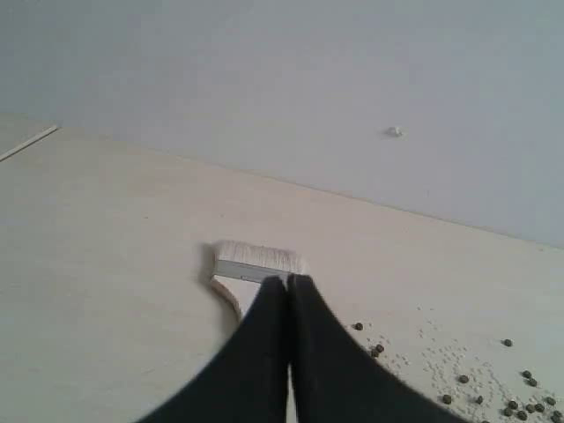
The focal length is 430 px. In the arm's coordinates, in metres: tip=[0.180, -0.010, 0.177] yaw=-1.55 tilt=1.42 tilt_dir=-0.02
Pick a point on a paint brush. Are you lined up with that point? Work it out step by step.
Paint brush: at (256, 261)
Where the gripper would land if it went straight down: below the image
Offset right in the image ~ 0.034 m
Offset up in the image ~ 0.310 m
Image right, in the arm's axes = (cos(yaw), sin(yaw)) = (cos(-1.55), sin(-1.55)) = (0.021, -1.000)
Image up, in the arm's axes = (-sin(yaw), cos(yaw)) = (1.000, 0.021)
Move = offset right * image right + offset up * image up = 0.034 * (0.021, -1.000) + 0.310 * (1.000, 0.021) = (0.311, -0.027) m
Goal = tip + move = (0.180, -0.010) + (0.311, -0.027) = (0.491, -0.037) m
Distance to move = sqrt(0.311**2 + (-0.027)**2) = 0.312 m
Lined up (within 0.02 m)? 0.312 >= 0.02, so no
